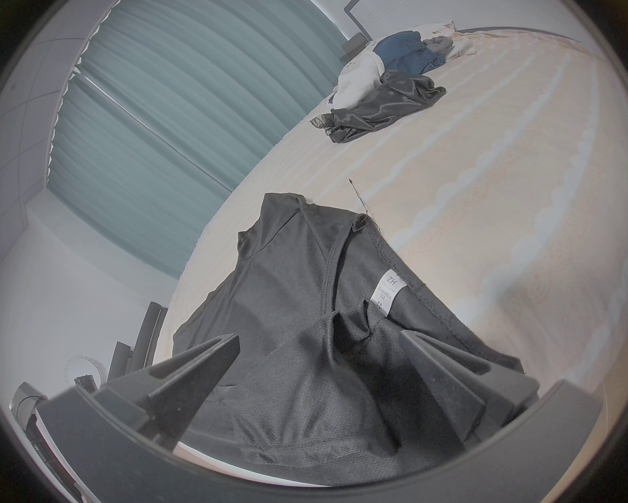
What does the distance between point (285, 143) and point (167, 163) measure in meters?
1.28

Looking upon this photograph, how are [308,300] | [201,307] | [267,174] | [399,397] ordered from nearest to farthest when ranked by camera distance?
[399,397], [308,300], [201,307], [267,174]

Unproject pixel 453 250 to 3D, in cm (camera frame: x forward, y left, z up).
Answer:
(10.3, -9.8, 0.0)

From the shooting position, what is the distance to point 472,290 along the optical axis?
3.27 inches

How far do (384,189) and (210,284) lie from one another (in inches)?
18.38

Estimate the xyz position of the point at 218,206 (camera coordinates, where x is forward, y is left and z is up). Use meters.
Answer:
(1.618, 0.976, 0.455)

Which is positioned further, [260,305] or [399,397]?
[260,305]

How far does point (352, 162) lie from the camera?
0.25 meters

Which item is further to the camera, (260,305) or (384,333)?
(260,305)

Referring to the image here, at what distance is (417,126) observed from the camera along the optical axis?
7.57 inches

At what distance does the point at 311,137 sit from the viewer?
52.9cm

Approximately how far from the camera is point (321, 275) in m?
0.17

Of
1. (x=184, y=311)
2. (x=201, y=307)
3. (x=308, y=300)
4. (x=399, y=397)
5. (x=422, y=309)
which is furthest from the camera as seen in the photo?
(x=184, y=311)

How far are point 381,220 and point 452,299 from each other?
9.7 cm

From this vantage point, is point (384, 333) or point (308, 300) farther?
point (308, 300)

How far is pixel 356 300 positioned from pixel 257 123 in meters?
1.63

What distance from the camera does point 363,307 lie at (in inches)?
4.76

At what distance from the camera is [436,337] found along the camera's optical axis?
82mm

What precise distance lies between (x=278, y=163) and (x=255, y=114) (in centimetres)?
101.1

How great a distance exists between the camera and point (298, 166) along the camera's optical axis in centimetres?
42.9

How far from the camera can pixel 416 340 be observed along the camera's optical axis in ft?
0.24

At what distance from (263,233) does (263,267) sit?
0.08m

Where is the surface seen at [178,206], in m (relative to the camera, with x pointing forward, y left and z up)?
(1.510, 1.404, 0.458)
